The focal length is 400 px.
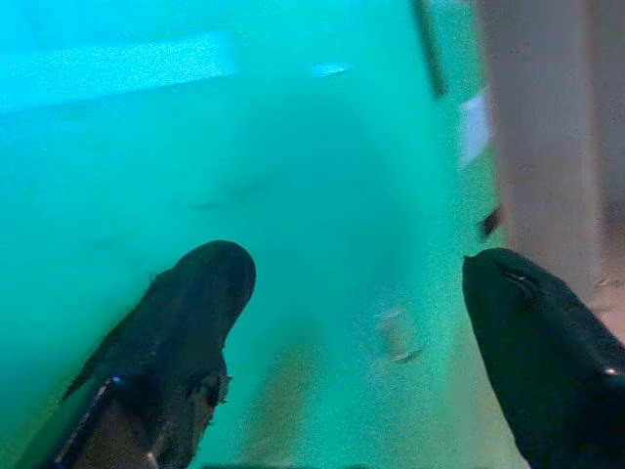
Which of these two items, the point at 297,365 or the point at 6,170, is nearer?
the point at 6,170

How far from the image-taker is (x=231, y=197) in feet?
0.40

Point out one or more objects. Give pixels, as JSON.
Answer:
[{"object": "blurred hook", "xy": [396, 333]}]

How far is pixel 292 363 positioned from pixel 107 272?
0.07m

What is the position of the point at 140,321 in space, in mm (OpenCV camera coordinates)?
(-29, 15, 66)

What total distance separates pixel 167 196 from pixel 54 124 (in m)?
0.03

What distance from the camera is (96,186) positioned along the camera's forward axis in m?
0.09

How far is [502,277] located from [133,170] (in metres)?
0.09

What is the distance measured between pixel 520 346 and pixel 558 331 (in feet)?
0.03

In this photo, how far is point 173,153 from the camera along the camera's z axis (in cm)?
10.8

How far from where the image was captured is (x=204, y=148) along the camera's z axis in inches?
4.51

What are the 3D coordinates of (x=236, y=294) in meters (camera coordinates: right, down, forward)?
(-0.018, 0.014, 0.092)

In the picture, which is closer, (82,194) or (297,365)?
(82,194)

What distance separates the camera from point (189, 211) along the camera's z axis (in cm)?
11.1

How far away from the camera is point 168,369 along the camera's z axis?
6.1 cm

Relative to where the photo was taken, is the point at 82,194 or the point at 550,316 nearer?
the point at 550,316

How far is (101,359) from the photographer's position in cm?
6.0

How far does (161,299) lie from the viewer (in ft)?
0.23
